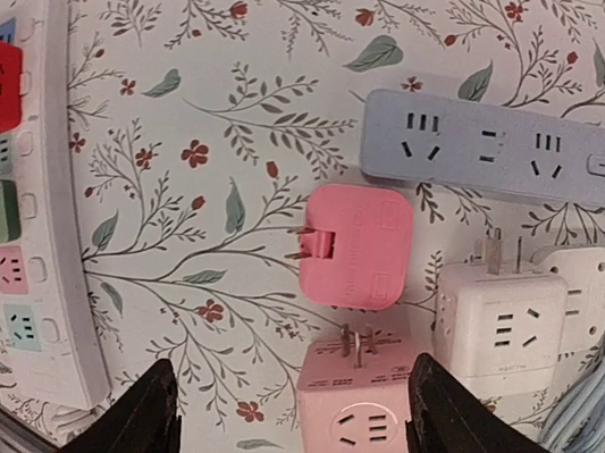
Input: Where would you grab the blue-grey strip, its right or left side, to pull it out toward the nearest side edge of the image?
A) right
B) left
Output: A
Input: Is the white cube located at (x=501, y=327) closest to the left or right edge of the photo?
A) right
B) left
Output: A
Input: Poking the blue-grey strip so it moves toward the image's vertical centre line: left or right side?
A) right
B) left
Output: A
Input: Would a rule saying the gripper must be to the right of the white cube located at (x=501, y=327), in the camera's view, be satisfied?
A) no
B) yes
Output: A
